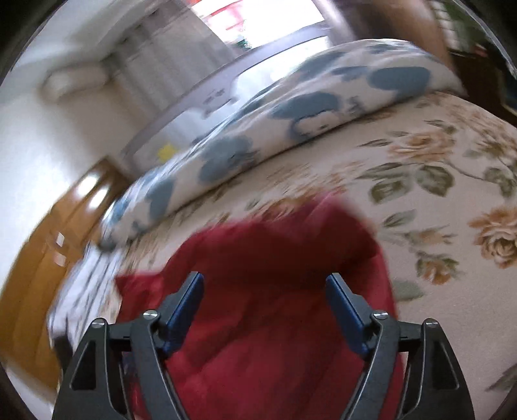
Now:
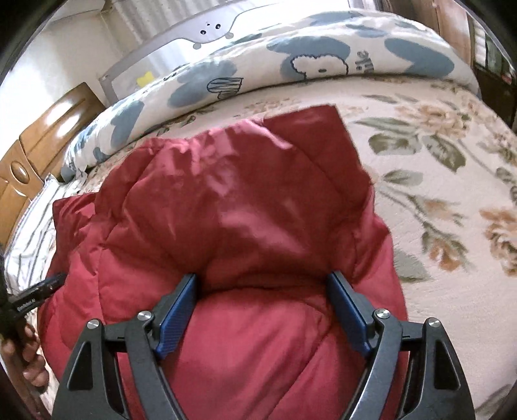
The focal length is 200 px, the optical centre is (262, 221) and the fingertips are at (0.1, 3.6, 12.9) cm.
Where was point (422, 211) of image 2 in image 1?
[416, 242]
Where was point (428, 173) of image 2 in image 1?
[419, 206]
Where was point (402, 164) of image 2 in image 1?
[397, 207]
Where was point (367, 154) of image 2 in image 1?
[368, 208]
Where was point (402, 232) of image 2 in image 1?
[399, 265]
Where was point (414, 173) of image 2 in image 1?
[407, 212]
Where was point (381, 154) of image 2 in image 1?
[380, 203]
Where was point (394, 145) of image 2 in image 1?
[390, 191]
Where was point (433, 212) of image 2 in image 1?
[425, 241]
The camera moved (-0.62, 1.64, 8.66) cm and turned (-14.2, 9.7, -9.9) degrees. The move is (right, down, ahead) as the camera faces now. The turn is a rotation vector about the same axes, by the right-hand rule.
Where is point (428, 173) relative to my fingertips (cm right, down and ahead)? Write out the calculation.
Same point in image 1: (419, 206)
Lens distortion: too large to triangulate
Estimated depth ≈ 18.7 cm
Right of the camera ≈ 21.7 cm
Down from the camera ≈ -6.4 cm
Offset = (right, down, depth) - fingertips = (21.7, -6.4, 18.7) - (0.1, 3.6, 12.9) = (21.6, -10.0, 5.8) cm
If I closed now, would that point be between the fingertips? no
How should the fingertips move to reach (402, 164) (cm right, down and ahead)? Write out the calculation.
Same point in image 1: (397, 207)
Lens distortion: too large to triangulate
Estimated depth ≈ 20.7 cm
Right of the camera ≈ 18.4 cm
Down from the camera ≈ -7.5 cm
Offset = (right, down, depth) - fingertips = (18.4, -7.5, 20.7) - (0.1, 3.6, 12.9) = (18.3, -11.1, 7.8) cm
If I closed now, would that point be between the fingertips? no
